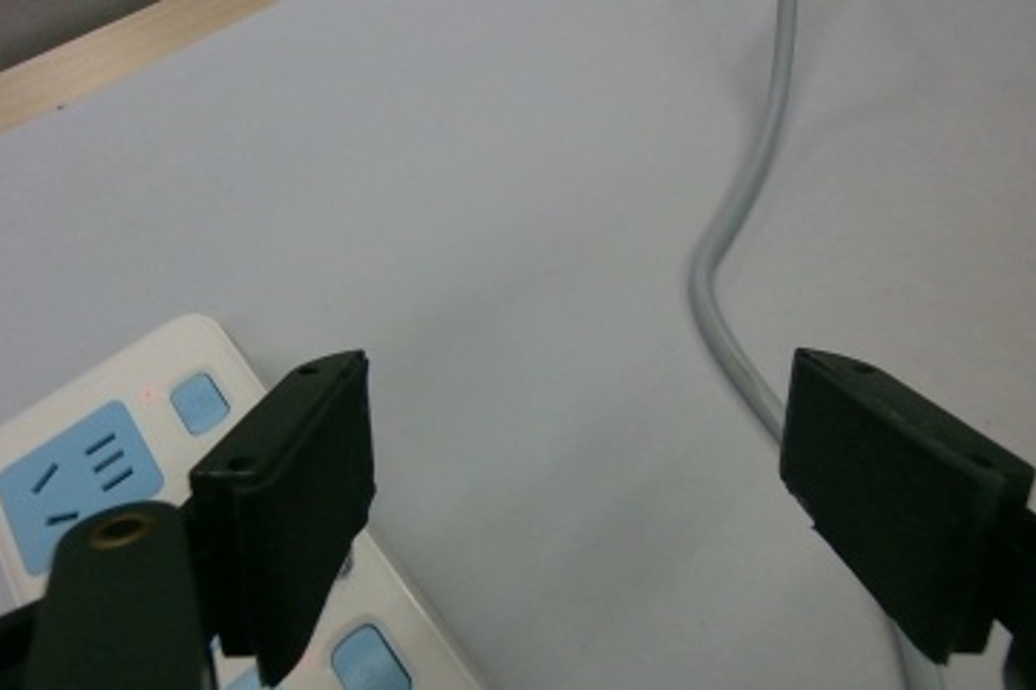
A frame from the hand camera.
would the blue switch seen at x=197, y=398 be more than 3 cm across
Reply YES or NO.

NO

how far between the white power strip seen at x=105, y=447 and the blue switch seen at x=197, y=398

2.5 cm

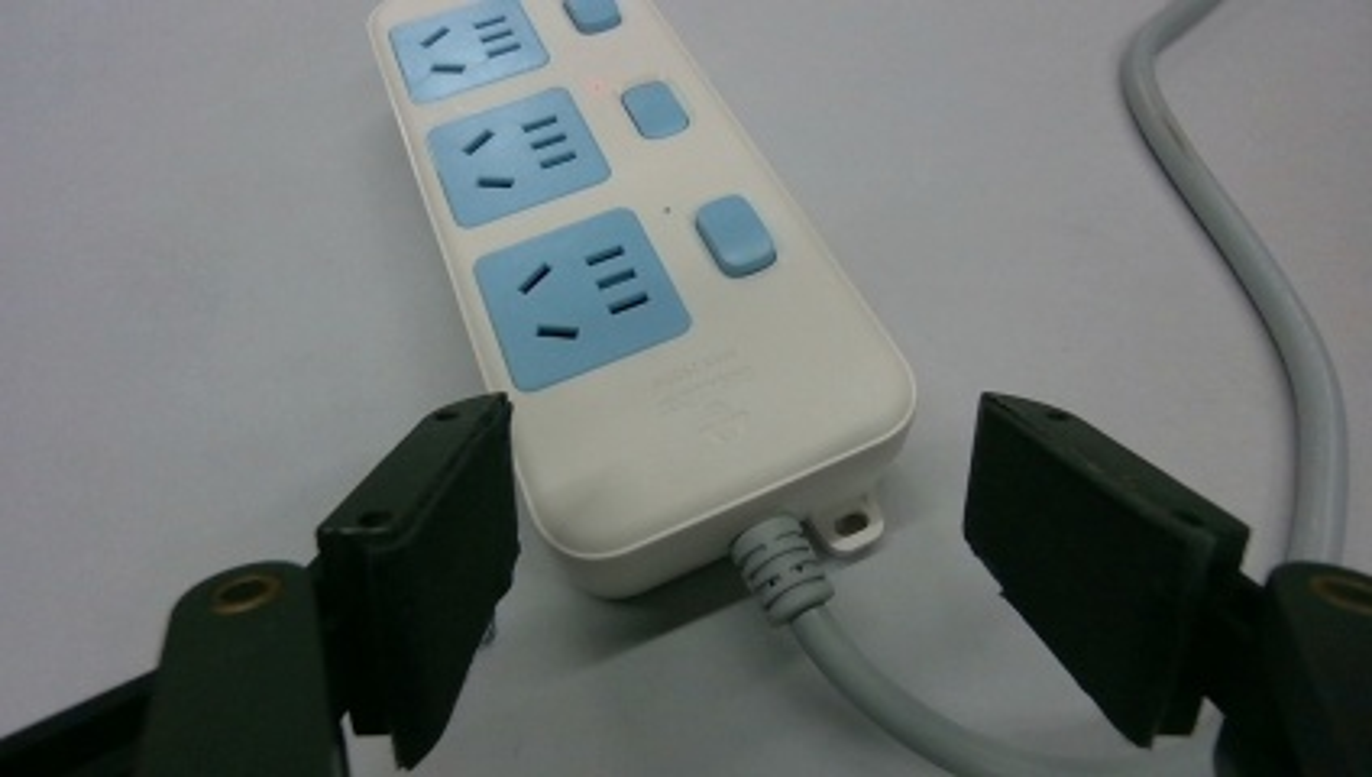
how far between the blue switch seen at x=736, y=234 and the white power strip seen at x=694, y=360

2.9 cm

